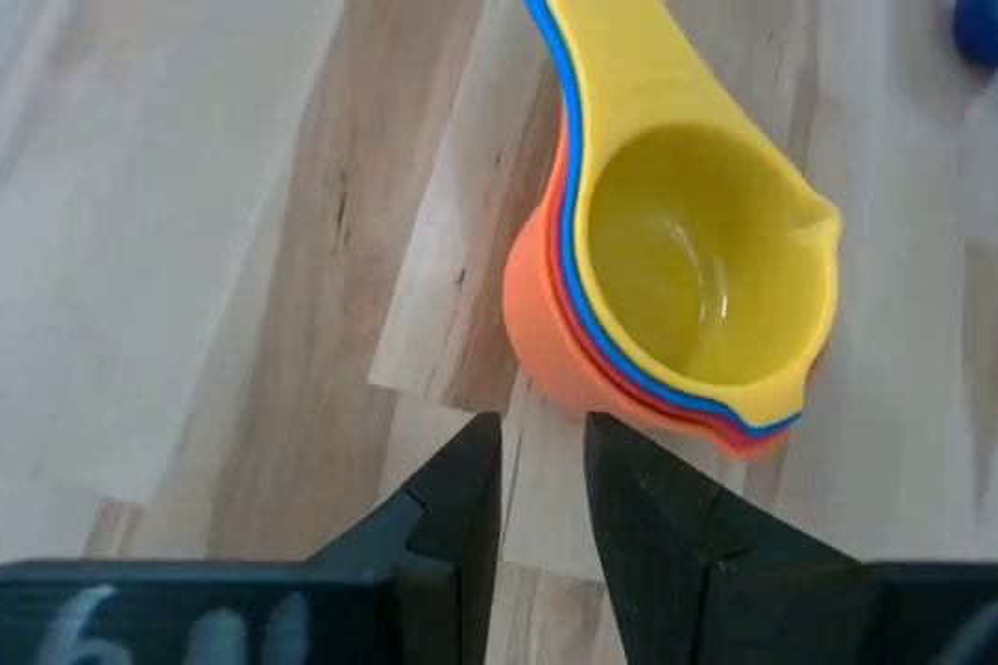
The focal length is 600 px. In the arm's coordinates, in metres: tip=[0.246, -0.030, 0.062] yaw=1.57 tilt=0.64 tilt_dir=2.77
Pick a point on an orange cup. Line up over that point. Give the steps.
Orange cup: pixel (572, 379)
Going straight down, the gripper lands at: (465, 460)
Error right in the picture ≈ 0.019 m
Error up in the picture ≈ 0.018 m
Picture right, in the arm's axes = (cos(yaw), sin(yaw)) = (cos(1.57), sin(1.57)) = (0.001, 1.000)
Picture up, in the arm's axes = (-sin(yaw), cos(yaw)) = (-1.000, 0.001)
Move = error right × picture right + error up × picture up = 0.019 × (0.001, 1.000) + 0.018 × (-1.000, 0.001) = (-0.018, 0.019) m
Target = tip + move = (0.246, -0.030) + (-0.018, 0.019) = (0.228, -0.011) m
Distance to move = √((-0.018)² + 0.019²) = 0.026 m
Lined up before the move (within 0.02 m)? 0.026 ≥ 0.02, so no
